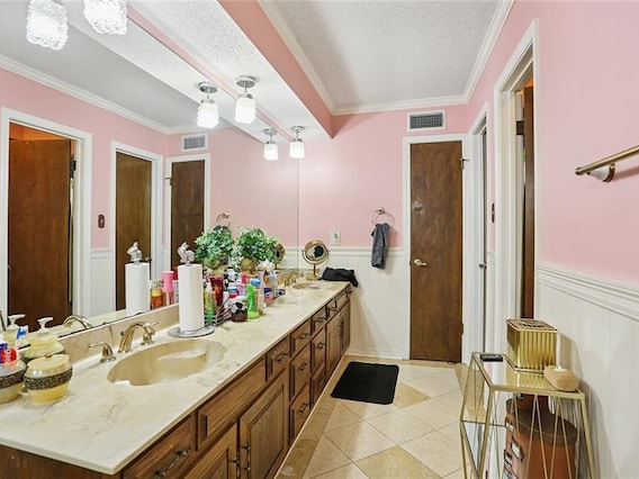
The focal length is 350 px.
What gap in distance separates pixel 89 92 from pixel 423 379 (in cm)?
310

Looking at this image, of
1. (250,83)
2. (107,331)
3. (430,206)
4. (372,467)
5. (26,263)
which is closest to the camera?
(26,263)

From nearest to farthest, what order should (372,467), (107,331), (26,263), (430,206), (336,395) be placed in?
(26,263) < (107,331) < (372,467) < (336,395) < (430,206)

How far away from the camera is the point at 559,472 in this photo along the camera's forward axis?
1123 millimetres

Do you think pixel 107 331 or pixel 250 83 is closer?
pixel 107 331

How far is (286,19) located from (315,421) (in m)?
2.57

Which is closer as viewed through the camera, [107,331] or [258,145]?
[107,331]

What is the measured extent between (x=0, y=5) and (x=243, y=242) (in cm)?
183

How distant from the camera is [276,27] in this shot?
2122 millimetres

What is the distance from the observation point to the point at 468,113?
3.39 m

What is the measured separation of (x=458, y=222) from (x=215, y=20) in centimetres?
271

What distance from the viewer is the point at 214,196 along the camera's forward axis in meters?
2.31

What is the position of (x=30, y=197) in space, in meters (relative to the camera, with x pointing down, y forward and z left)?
(-0.15, 1.21, 1.02)

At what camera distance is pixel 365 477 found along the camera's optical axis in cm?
186

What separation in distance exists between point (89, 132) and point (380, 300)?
292cm

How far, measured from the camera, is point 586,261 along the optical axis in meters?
1.16

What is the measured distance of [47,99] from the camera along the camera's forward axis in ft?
4.06

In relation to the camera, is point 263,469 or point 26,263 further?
point 263,469

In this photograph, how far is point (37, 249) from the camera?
1.24 m

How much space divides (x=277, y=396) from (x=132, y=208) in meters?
1.14

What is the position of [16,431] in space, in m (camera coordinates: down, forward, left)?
(0.47, 0.83, 0.74)

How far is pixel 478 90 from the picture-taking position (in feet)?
9.56

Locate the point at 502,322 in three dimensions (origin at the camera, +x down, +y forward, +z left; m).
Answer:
(0.49, 2.14, -1.08)
